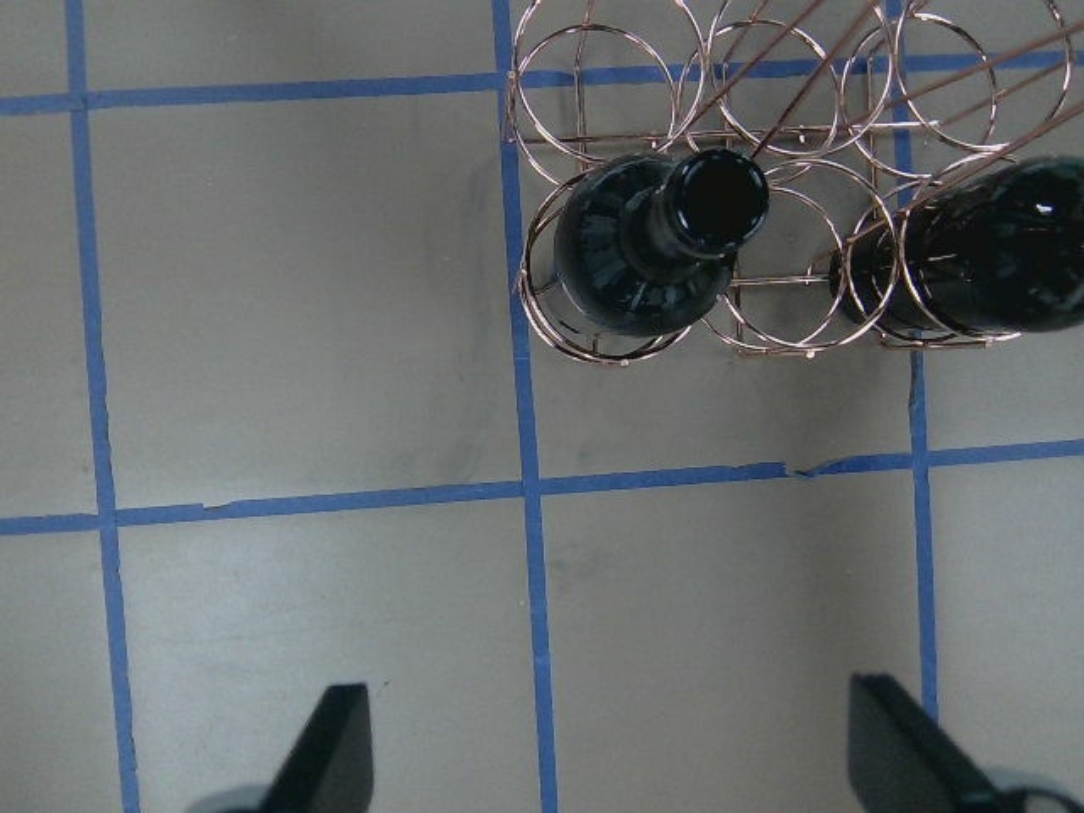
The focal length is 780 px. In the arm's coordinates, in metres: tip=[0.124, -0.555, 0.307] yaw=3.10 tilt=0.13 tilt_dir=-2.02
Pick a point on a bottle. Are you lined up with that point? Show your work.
Bottle: pixel (627, 207)
Going straight down, the gripper lands at: (542, 519)
Error right in the picture ≈ 0.025 m
Error up in the picture ≈ 0.132 m
Picture right, in the arm's axes = (cos(yaw), sin(yaw)) = (cos(3.10), sin(3.10)) = (-0.999, 0.042)
Picture up, in the arm's axes = (-sin(yaw), cos(yaw)) = (-0.042, -0.999)
Move = error right * picture right + error up * picture up = 0.025 * (-0.999, 0.042) + 0.132 * (-0.042, -0.999) = (-0.031, -0.131) m
New position = tip + move = (0.124, -0.555) + (-0.031, -0.131) = (0.093, -0.686) m
Length of the move = sqrt((-0.031)^2 + (-0.131)^2) = 0.135 m
Lined up (within 0.02 m)? 0.135 >= 0.02, so no
